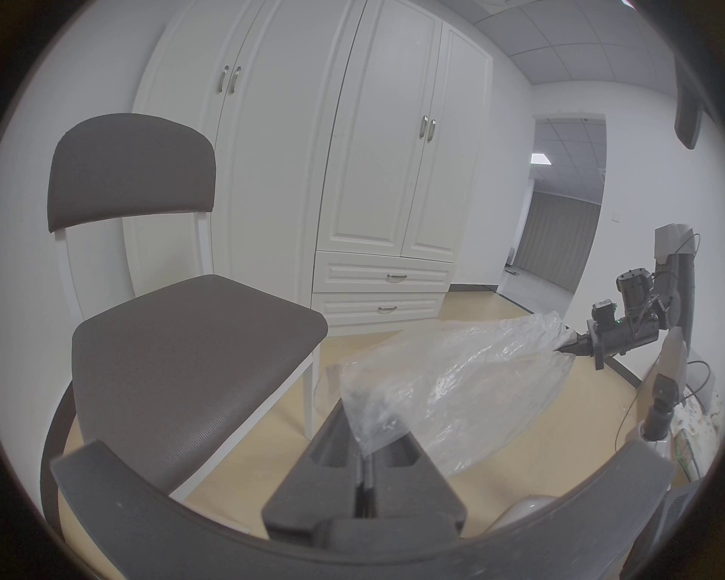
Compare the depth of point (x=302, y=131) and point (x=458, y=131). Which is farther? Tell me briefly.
Probably point (x=458, y=131).
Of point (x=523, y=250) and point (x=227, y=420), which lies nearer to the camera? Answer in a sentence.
It looks like point (x=227, y=420) is nearer.
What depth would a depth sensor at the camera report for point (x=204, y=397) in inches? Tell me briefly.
About 6.0 inches.
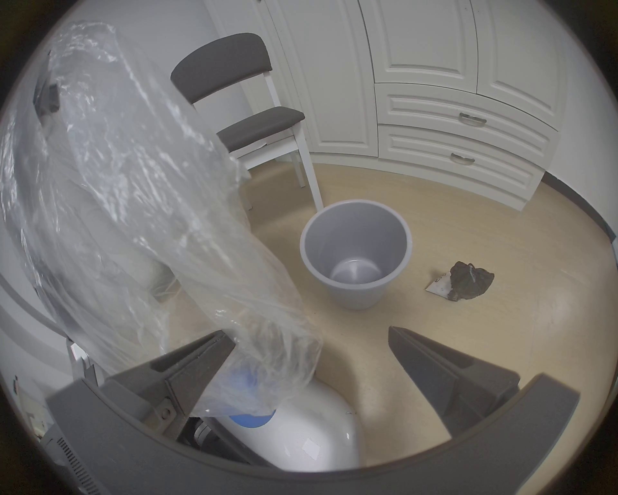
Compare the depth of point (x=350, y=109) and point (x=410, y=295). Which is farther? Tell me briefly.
Probably point (x=350, y=109).
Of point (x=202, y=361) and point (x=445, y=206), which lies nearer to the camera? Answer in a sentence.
It looks like point (x=202, y=361) is nearer.
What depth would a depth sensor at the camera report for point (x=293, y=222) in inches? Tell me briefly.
About 29.6 inches.
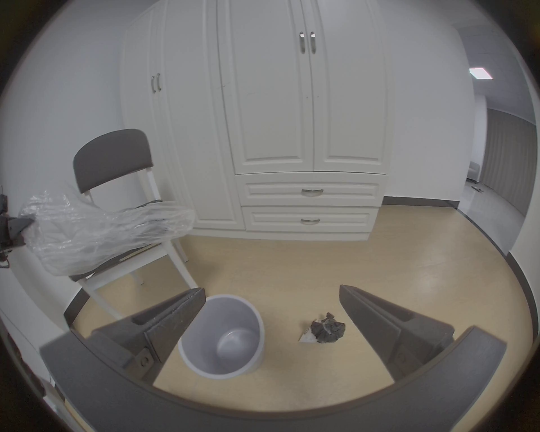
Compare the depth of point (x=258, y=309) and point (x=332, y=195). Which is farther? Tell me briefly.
Probably point (x=332, y=195).
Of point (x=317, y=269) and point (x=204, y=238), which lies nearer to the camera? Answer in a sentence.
It looks like point (x=317, y=269) is nearer.
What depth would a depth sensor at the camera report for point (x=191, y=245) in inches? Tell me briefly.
About 37.6 inches.
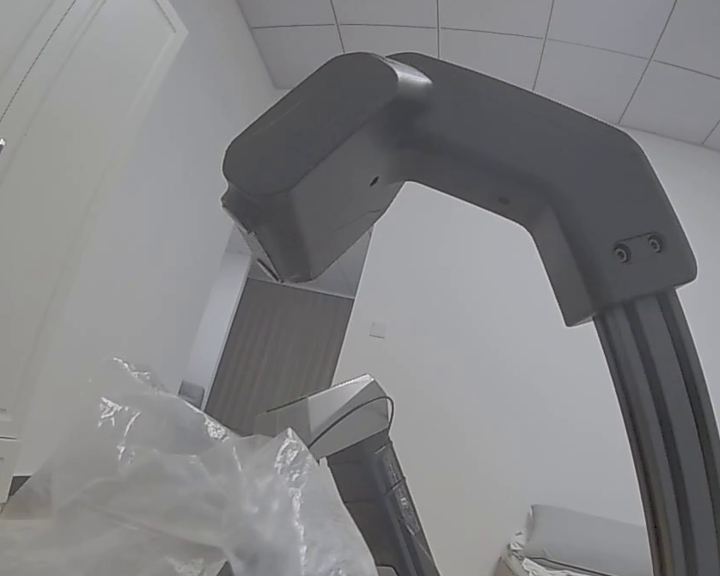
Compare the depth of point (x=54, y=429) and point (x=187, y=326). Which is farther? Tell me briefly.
Probably point (x=187, y=326).
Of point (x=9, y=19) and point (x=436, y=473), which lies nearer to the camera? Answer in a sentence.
It looks like point (x=9, y=19) is nearer.
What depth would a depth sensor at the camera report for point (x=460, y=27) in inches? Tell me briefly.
About 91.3 inches.
